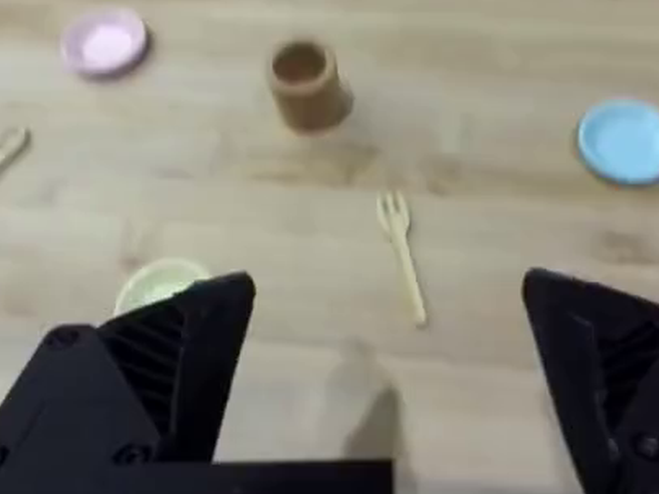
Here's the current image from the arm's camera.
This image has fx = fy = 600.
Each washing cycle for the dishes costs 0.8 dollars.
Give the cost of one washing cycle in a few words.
0.8 dollars
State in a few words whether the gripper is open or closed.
The gripper is open.
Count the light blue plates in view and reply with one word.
One
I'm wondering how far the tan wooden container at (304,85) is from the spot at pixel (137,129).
About 0.169 meters
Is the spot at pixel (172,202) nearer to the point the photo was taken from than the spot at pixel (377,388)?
No
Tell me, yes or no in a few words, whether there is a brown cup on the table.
Yes, there is.
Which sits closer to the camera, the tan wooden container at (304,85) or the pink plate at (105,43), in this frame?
The tan wooden container
